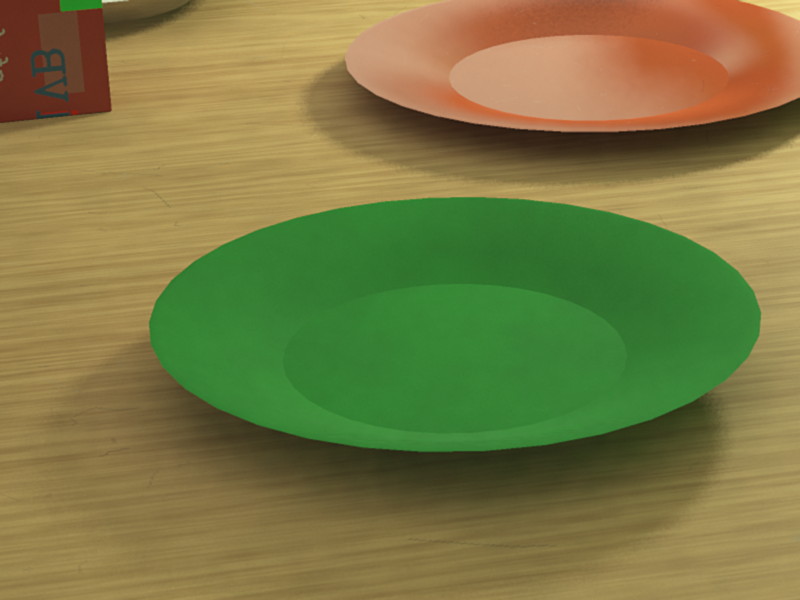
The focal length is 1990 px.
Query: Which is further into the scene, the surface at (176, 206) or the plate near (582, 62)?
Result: the plate near (582, 62)
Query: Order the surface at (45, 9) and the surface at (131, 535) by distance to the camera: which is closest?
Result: the surface at (131, 535)
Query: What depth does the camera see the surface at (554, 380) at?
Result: 67.1 centimeters
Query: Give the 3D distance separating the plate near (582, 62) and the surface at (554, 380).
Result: 35.7 centimeters
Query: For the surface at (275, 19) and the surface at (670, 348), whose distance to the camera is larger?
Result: the surface at (275, 19)
